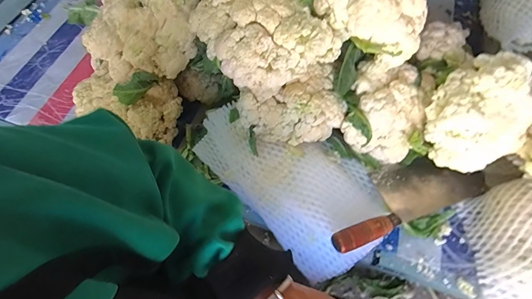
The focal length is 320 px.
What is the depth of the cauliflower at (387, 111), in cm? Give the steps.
Edges: (383, 59), (383, 164)
True size ~ 16.4 cm
Size in the image = 164 - 59 = 105 px
Depth = focal length * true size / size in the image = 320 * 16.4 / 105 = 50.0 cm
